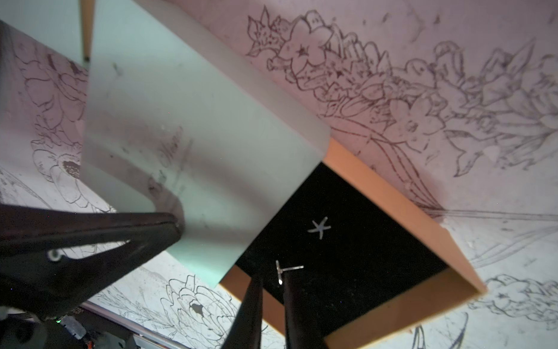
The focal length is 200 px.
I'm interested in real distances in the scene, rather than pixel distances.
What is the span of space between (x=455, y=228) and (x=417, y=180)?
0.03 metres

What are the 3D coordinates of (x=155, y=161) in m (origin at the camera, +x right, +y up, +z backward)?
(-0.053, 0.005, -0.084)

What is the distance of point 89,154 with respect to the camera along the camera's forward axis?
0.306 feet

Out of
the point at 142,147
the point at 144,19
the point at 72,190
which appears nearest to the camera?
the point at 144,19

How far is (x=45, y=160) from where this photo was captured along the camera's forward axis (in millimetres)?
165

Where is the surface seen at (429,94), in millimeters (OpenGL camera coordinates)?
(59, 29, -80)

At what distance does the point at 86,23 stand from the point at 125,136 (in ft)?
0.13

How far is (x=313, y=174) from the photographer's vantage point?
0.08m

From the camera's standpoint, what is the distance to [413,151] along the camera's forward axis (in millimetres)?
89

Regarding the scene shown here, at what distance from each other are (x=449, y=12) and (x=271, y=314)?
0.15 metres

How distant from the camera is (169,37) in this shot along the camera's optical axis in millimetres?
62

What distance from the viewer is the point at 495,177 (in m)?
0.09

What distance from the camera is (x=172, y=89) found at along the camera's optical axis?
0.07m

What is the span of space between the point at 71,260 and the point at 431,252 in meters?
0.16

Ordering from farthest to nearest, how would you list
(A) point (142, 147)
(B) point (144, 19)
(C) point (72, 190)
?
(C) point (72, 190), (A) point (142, 147), (B) point (144, 19)

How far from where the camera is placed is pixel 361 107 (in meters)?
0.09

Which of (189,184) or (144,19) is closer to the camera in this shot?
(144,19)

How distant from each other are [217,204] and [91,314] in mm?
321

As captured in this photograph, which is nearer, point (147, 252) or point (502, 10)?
point (502, 10)

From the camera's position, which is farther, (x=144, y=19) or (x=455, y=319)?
(x=455, y=319)

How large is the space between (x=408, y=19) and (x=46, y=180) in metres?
0.29

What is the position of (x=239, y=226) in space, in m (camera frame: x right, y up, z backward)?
(-0.017, -0.021, -0.085)

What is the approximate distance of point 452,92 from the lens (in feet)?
0.26
